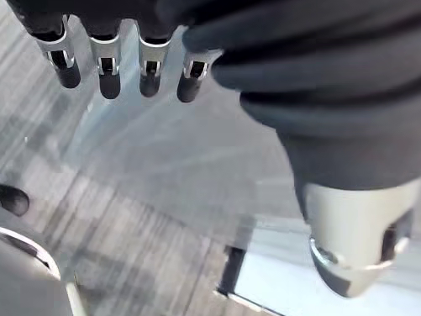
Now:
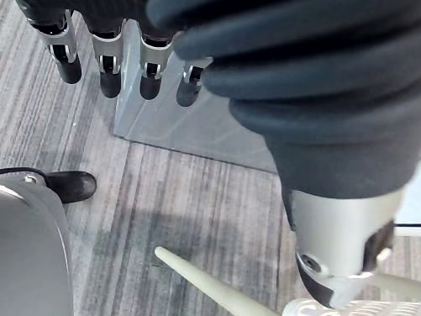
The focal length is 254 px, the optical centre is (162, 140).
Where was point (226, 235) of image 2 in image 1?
[142, 284]
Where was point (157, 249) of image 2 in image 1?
[68, 285]
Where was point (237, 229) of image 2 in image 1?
[154, 279]
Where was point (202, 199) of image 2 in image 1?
[131, 244]
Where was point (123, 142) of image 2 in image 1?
[70, 170]
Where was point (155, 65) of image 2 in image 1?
on the gripper
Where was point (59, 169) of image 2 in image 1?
out of view
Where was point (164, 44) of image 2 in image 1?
on the gripper
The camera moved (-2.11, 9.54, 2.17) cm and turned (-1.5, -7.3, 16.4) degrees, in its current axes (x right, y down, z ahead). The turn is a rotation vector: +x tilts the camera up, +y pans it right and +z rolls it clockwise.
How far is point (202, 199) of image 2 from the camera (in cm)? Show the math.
Same point in image 1: (131, 244)
Lens distortion: small
Without the rotation = (131, 244) rotated by (1.5, 7.3, -16.4) degrees = (193, 236)
Disparity in y = 236 − 199 = 37 px
Pixels from centre = 236 − 140 = 96 px
Depth = (focal length × move down − pixels from centre × move ahead) / disparity = (254 × 9.54 − 96 × 2.17) / 37 = (2423.16 − 208.32) / 37 = 2214.84 / 37 = 59.9 cm
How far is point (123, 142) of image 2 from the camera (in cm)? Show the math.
Same point in image 1: (70, 170)
Lens distortion: small
Without the rotation = (70, 170) rotated by (1.5, 7.3, -16.4) degrees = (116, 182)
Disparity in y = 182 − 142 = 40 px
Pixels from centre = 182 − 140 = 42 px
Depth = (focal length × move down − pixels from centre × move ahead) / disparity = (254 × 9.54 − 42 × 2.17) / 40 = (2423.16 − 91.14) / 40 = 2332.02 / 40 = 58.3 cm
